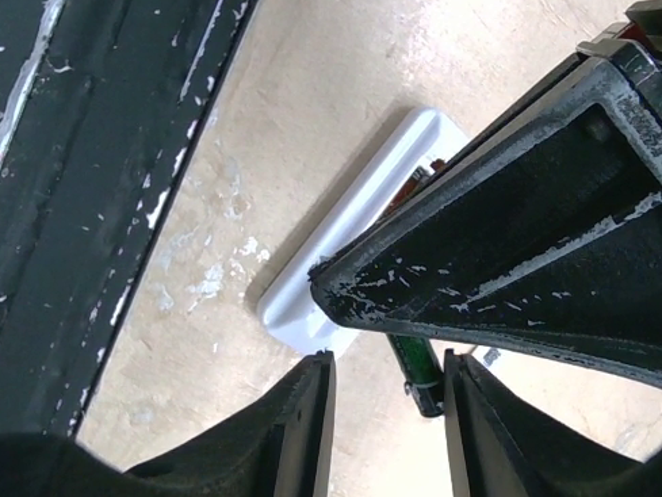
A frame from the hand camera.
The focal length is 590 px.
Which of the remote control near (326, 237) and the black rail near (15, 104) sits nearer to my fingertips?
Answer:
the remote control
